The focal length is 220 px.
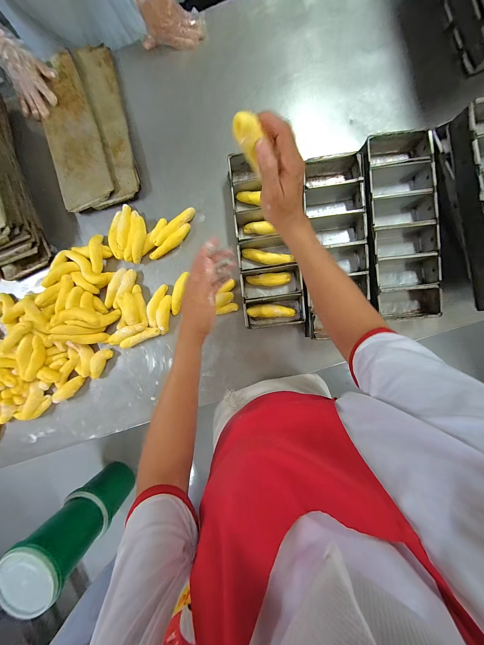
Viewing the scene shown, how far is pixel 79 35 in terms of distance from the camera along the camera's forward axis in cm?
74.3

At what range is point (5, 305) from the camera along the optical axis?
0.69m

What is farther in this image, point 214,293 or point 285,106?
point 285,106

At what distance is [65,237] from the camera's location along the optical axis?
698 mm

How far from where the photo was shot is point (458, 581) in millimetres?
134

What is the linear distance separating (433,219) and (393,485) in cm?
63.4

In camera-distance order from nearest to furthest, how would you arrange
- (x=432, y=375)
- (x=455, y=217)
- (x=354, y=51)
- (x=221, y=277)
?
1. (x=432, y=375)
2. (x=221, y=277)
3. (x=455, y=217)
4. (x=354, y=51)

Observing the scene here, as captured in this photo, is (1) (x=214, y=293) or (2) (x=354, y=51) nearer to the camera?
(1) (x=214, y=293)

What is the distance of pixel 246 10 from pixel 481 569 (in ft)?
4.02

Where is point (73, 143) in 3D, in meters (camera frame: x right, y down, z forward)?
(-0.523, -0.554, 0.684)

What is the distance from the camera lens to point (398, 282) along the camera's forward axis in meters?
0.61

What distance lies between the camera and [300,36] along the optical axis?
657mm

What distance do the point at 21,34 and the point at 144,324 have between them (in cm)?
112.7

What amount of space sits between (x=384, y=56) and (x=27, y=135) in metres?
1.10

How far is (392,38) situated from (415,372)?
3.107ft

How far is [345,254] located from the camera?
25.26 inches

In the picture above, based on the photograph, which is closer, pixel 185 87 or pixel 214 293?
pixel 214 293

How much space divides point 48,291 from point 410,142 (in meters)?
1.11

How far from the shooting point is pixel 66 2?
687 millimetres

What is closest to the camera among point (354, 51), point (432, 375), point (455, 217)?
point (432, 375)

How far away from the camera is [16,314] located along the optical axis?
67.9cm

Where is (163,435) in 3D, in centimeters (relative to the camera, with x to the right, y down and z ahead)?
(-12.3, 17.7, 34.4)

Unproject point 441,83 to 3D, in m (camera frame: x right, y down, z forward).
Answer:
(0.611, -0.732, 0.676)
